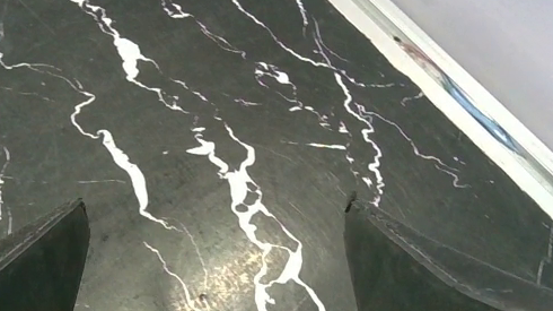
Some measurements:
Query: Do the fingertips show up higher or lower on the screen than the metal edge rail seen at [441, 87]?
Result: lower
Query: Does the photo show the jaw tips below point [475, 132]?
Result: yes
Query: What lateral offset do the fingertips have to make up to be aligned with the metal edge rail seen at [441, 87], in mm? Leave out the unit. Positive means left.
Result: -126
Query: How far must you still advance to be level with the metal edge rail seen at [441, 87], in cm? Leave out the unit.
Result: 10.6
